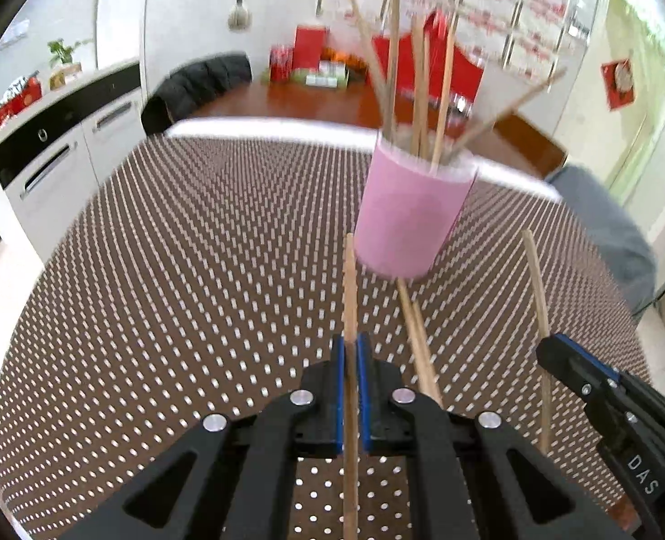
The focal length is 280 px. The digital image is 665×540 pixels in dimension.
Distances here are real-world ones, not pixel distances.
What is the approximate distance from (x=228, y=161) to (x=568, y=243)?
0.523 m

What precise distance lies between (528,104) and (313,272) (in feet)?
4.524

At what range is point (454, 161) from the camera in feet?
0.638

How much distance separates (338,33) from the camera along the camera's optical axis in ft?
2.620

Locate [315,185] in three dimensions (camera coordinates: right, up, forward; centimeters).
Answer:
(-2.0, 9.8, 31.1)

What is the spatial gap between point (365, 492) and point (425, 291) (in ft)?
0.538

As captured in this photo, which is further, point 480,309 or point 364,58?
point 364,58

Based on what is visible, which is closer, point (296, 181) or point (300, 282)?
point (300, 282)

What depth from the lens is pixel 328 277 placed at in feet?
0.740

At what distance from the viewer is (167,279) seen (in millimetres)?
202

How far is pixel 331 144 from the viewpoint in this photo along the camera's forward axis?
0.395m

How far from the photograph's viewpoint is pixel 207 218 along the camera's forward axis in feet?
0.832

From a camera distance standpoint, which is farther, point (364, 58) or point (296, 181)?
point (364, 58)

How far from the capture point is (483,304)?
0.742ft

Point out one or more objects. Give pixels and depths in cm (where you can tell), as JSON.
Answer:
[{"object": "grey seat", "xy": [606, 236]}, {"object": "wooden table", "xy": [298, 100], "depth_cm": 55.6}, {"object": "chopstick", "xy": [350, 286], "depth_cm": 14.4}, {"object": "brown dotted tablecloth", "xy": [185, 286], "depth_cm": 20.1}, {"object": "pink cup", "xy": [412, 213], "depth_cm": 18.7}, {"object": "white cabinet", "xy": [50, 149]}]

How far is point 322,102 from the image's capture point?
56.8 cm

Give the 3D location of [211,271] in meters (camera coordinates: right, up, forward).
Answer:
(-0.099, -0.001, 0.214)

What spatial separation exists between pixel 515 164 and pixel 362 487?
26.77 inches
